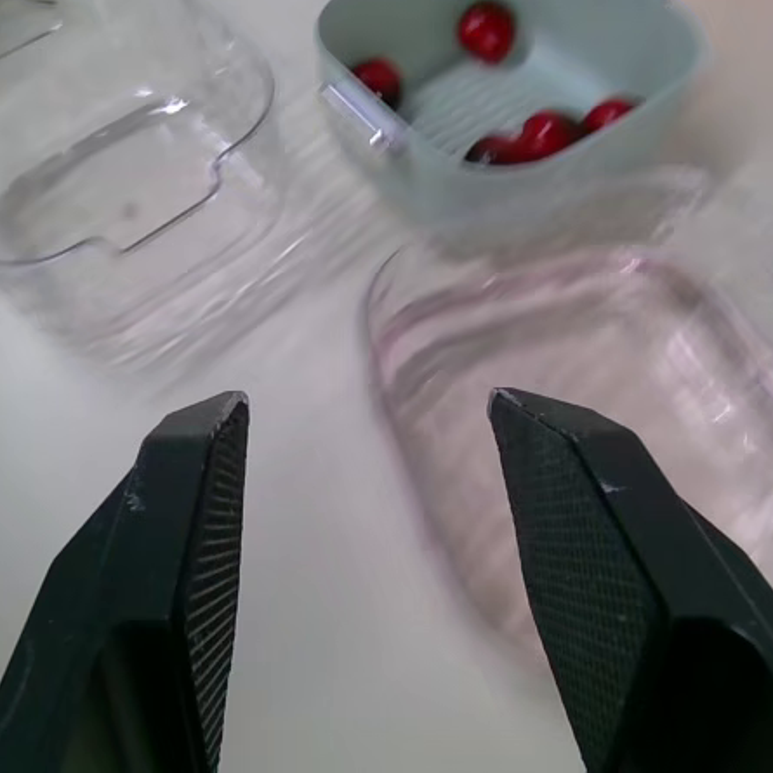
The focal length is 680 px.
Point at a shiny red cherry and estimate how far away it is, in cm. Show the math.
Position in the image: (488, 26)
Endpoints: (467, 9), (509, 51)
Apparent size = √((509 − 467)² + (51 − 9)²) = 59 px
True size ≈ 3.3 cm
Distance = focal length × true size / apparent size = 680 × 3.3 / 59 = 38.0 cm
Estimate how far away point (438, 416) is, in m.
0.277
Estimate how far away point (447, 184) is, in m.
0.299
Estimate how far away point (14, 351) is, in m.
0.314
